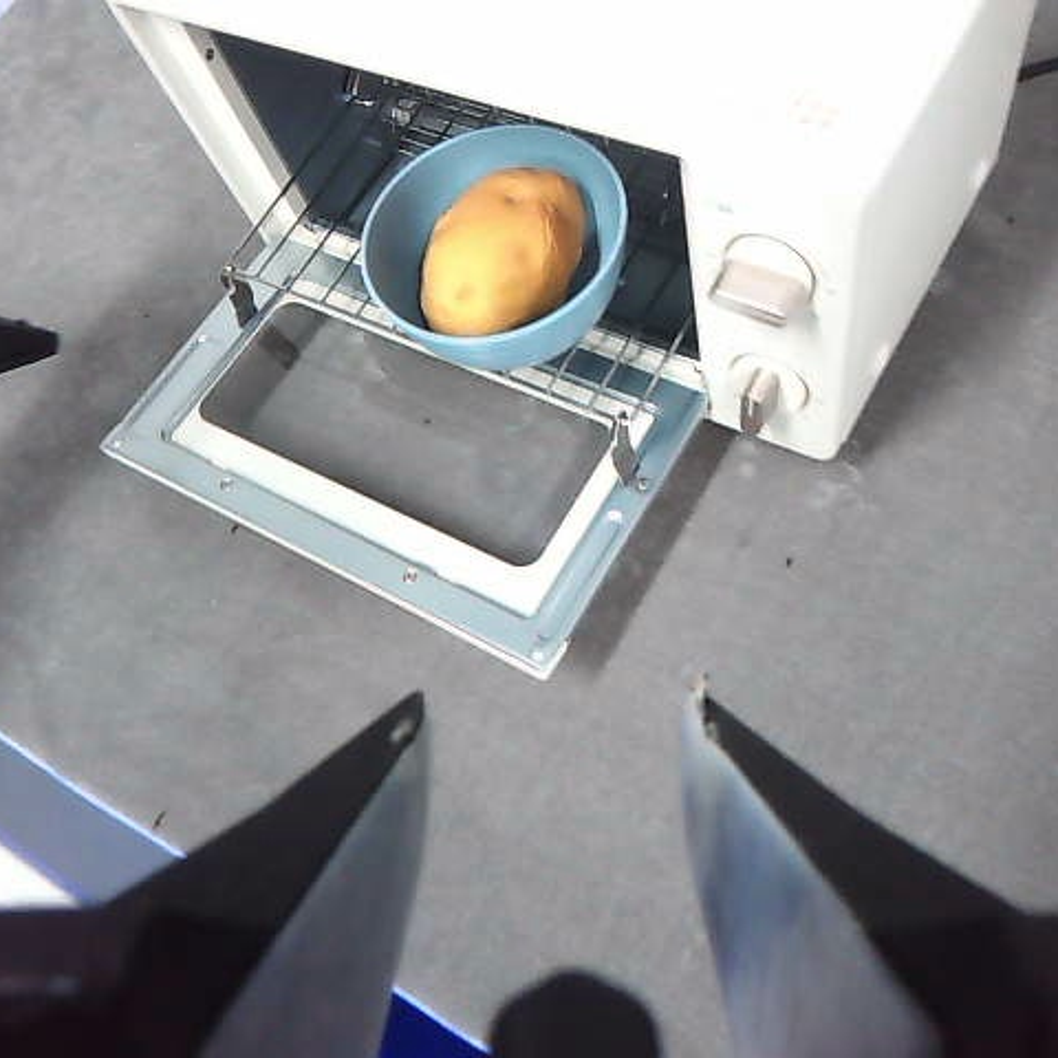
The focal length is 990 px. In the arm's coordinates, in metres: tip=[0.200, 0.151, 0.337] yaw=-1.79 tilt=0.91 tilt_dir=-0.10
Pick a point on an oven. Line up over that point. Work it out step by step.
Oven: pixel (805, 91)
Going straight down, the gripper lands at: (664, 988)
Error right in the picture ≈ 0.071 m
Error up in the picture ≈ 0.258 m
Picture right, in the arm's axes = (cos(yaw), sin(yaw)) = (cos(-1.79), sin(-1.79)) = (-0.217, -0.976)
Picture up, in the arm's axes = (-sin(yaw), cos(yaw)) = (0.976, -0.217)
Move = error right × picture right + error up × picture up = 0.071 × (-0.217, -0.976) + 0.258 × (0.976, -0.217) = (0.236, -0.125) m
Goal = tip + move = (0.200, 0.151) + (0.236, -0.125) = (0.436, 0.026) m
Length of the move = √(0.236² + (-0.125)²) = 0.267 m
Lined up before the move (within 0.02 m)? 0.267 ≥ 0.02, so no
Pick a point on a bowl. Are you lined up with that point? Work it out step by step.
Bowl: pixel (413, 210)
Going straight down, the gripper lands at: (664, 988)
Error right in the picture ≈ -0.091 m
Error up in the picture ≈ 0.301 m
Picture right, in the arm's axes = (cos(yaw), sin(yaw)) = (cos(-1.79), sin(-1.79)) = (-0.217, -0.976)
Picture up, in the arm's axes = (-sin(yaw), cos(yaw)) = (0.976, -0.217)
Move = error right × picture right + error up × picture up = -0.091 × (-0.217, -0.976) + 0.301 × (0.976, -0.217) = (0.314, 0.023) m
Goal = tip + move = (0.200, 0.151) + (0.314, 0.023) = (0.514, 0.174) m
Length of the move = √(0.314² + 0.023²) = 0.315 m
Lined up (within 0.02 m)? 0.315 ≥ 0.02, so no
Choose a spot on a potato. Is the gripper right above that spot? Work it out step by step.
Potato: pixel (501, 247)
Going straight down, the gripper lands at: (664, 988)
Error right in the picture ≈ -0.045 m
Error up in the picture ≈ 0.253 m
Picture right, in the arm's axes = (cos(yaw), sin(yaw)) = (cos(-1.79), sin(-1.79)) = (-0.217, -0.976)
Picture up, in the arm's axes = (-sin(yaw), cos(yaw)) = (0.976, -0.217)
Move = error right × picture right + error up × picture up = -0.045 × (-0.217, -0.976) + 0.253 × (0.976, -0.217) = (0.257, -0.011) m
Goal = tip + move = (0.200, 0.151) + (0.257, -0.011) = (0.457, 0.140) m
Length of the move = √(0.257² + (-0.011)²) = 0.257 m
Lined up (within 0.02 m)? 0.257 ≥ 0.02, so no
